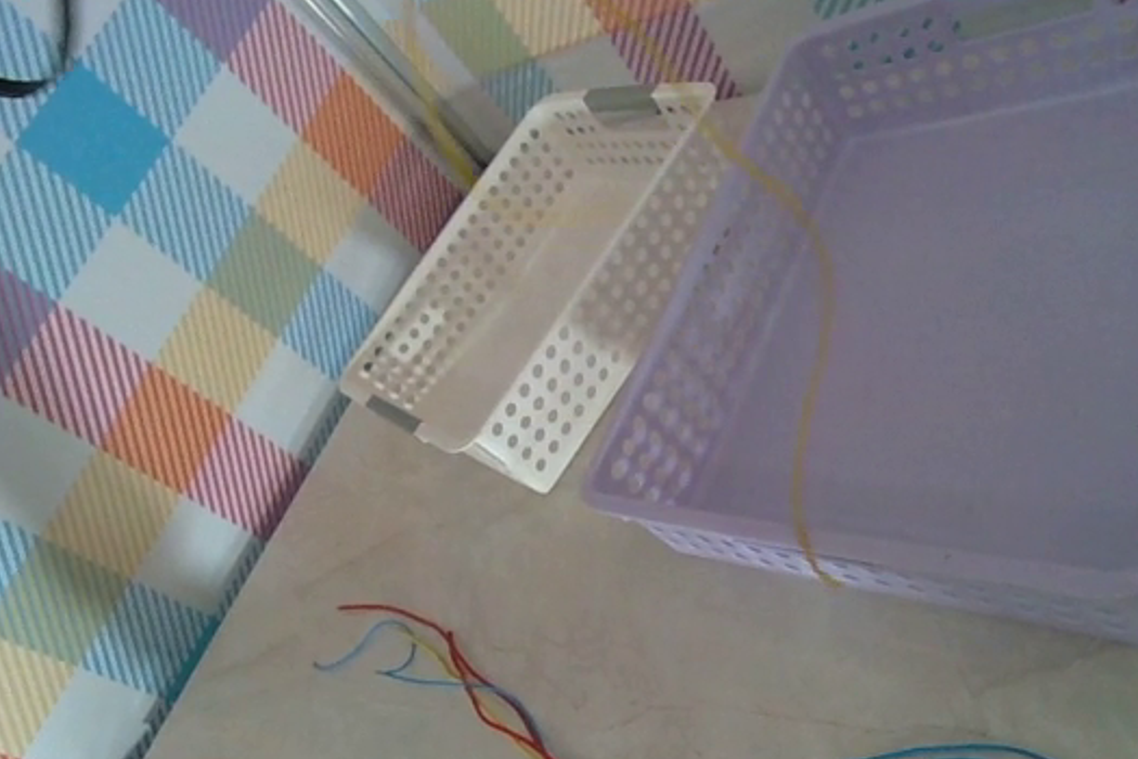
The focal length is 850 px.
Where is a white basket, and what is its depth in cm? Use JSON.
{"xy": [510, 337], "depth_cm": 70.0}
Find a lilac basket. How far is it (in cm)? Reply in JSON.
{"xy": [1006, 150], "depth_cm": 47.9}
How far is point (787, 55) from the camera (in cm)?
51.6
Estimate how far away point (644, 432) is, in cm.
46.2
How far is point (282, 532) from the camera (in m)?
0.790
